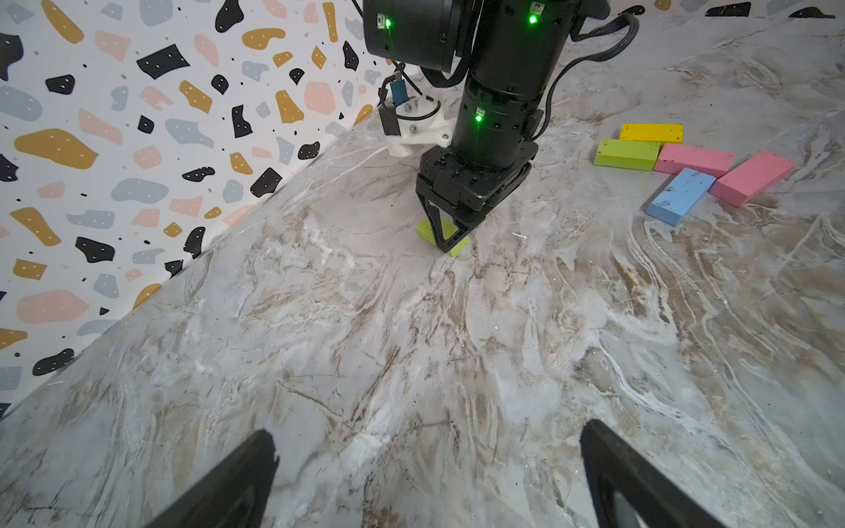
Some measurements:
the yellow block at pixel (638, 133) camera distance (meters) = 0.361
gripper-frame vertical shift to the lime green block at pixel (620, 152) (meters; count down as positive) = -0.051
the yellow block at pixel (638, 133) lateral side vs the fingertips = right
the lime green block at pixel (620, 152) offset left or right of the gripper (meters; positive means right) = 0.241
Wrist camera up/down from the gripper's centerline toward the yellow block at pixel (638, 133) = up
